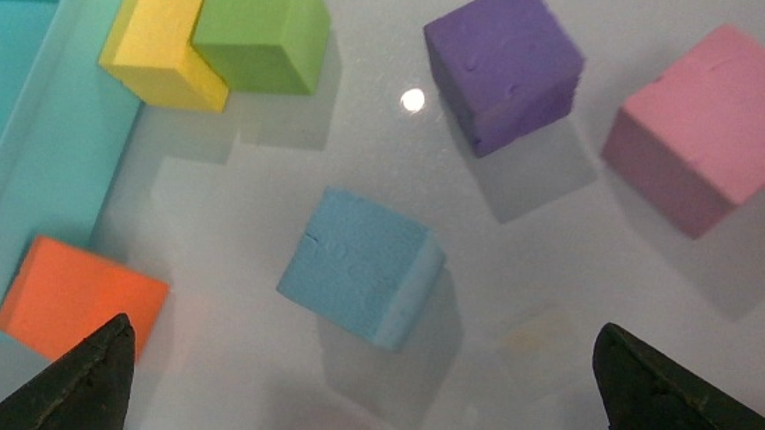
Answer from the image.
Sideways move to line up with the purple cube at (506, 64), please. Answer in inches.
right 3.3in
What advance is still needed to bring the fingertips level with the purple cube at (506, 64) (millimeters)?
197mm
